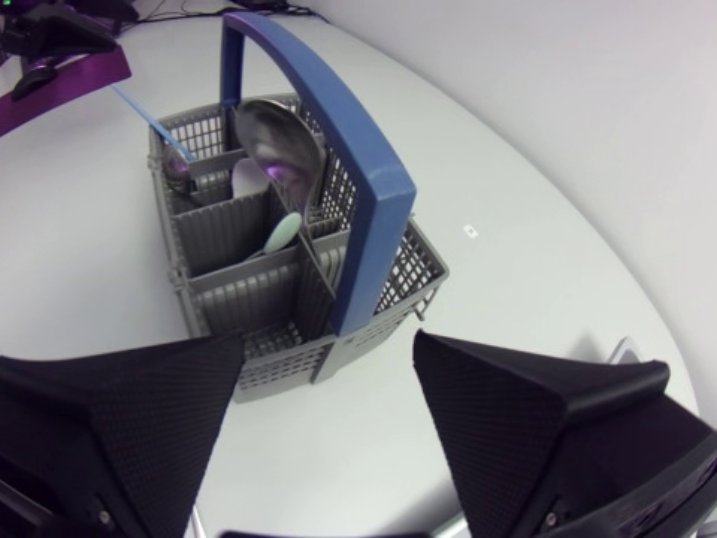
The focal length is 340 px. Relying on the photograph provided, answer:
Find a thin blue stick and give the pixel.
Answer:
(145,115)

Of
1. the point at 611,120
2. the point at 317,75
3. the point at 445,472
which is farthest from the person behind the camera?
the point at 611,120

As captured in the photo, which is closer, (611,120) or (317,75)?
(317,75)

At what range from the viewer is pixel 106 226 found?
29.0 cm

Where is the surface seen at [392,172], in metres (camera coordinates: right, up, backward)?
(0.011, 0.030, -0.104)

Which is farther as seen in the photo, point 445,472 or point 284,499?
point 445,472

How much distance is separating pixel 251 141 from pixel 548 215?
1.546ft

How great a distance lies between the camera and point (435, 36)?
57.1 cm

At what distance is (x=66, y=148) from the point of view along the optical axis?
333 mm

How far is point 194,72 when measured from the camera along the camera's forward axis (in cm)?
48.8

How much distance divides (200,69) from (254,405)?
1.886 ft

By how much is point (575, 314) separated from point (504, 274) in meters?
0.12

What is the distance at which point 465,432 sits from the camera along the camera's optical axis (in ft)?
0.25

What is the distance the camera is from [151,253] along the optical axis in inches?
11.39

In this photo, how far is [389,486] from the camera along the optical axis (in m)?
0.23

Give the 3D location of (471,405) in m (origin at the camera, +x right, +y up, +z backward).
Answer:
(0.027, -0.033, -0.074)

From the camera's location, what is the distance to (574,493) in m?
0.04

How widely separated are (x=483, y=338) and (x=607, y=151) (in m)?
0.40
